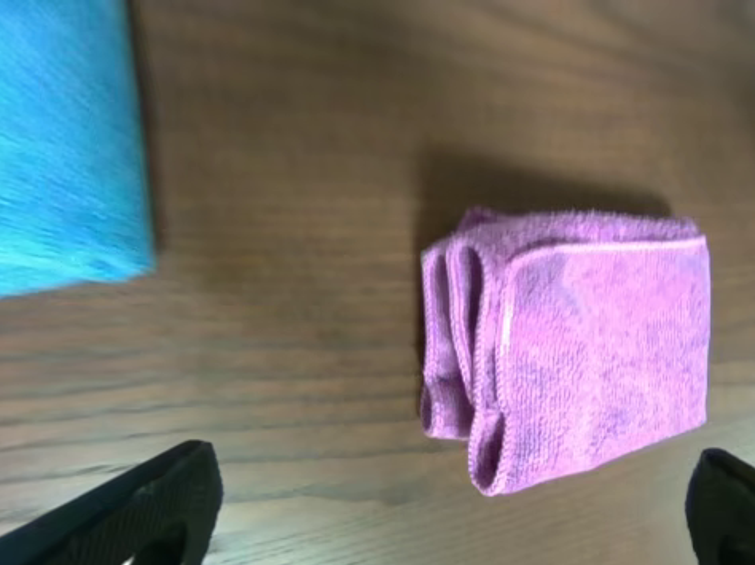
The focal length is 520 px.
Where is the blue cloth near (43, 229) vertically relative to where my hand is pointing, in the wrist camera image? Answer: Up 0.018 m.
does the gripper need to shift left to line up with the blue cloth near (43, 229)
(yes/no) Answer: Yes.
Is the fluffy purple terry cloth near (567, 293) left or right of the gripper, and by how much? Answer: Right 0.050 m.
